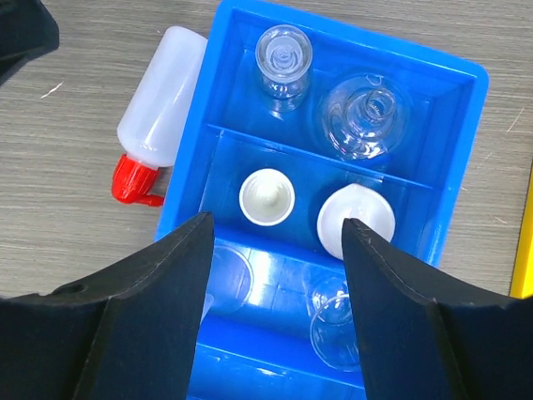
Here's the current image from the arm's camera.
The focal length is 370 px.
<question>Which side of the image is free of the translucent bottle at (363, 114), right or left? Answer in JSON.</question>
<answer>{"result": "left"}</answer>
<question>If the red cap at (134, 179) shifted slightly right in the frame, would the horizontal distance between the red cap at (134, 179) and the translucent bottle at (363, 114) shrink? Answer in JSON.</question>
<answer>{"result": "yes"}</answer>
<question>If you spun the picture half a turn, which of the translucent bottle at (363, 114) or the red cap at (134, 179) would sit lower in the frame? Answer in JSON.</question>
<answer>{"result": "the translucent bottle"}</answer>
